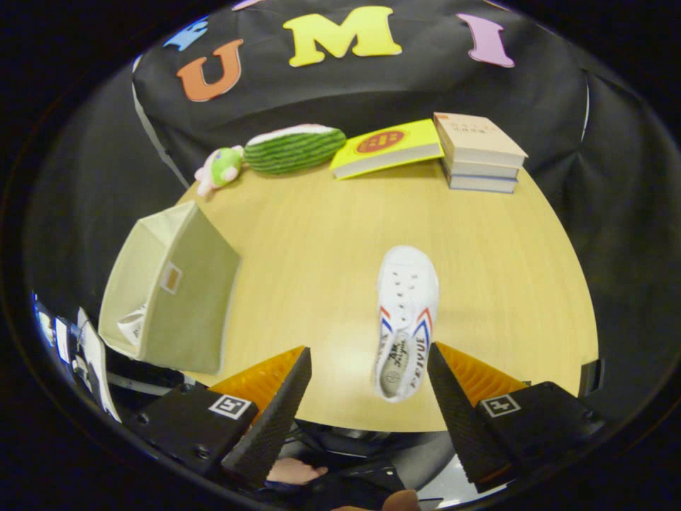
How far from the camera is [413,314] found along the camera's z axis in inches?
9.31

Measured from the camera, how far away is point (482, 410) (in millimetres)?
55

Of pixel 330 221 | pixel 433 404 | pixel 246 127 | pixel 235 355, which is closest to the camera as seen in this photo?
pixel 433 404

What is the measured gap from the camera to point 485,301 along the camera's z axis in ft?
0.947

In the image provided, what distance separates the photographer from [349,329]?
319mm

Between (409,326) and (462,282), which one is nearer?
(409,326)

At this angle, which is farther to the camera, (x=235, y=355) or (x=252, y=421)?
(x=235, y=355)

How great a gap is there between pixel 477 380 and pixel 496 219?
0.401 meters

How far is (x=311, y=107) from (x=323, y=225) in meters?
0.557

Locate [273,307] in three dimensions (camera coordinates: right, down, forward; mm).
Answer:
(-115, 99, 372)

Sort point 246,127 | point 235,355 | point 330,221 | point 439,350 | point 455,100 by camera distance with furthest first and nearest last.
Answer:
point 246,127 > point 455,100 > point 330,221 > point 235,355 > point 439,350

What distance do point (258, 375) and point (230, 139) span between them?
1.009 m

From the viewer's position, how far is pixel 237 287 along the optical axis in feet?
1.373

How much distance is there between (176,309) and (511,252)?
539 millimetres

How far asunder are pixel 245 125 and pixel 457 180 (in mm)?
795

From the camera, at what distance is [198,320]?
0.304 metres

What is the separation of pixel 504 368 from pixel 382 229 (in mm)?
335

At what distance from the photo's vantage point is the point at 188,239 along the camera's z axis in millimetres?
303

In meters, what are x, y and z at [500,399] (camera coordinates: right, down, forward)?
(0.061, 0.065, 0.058)

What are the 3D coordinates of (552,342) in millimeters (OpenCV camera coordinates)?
(310, 148, 211)

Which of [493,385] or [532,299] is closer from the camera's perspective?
[493,385]

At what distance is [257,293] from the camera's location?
399 mm

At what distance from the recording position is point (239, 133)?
750 millimetres
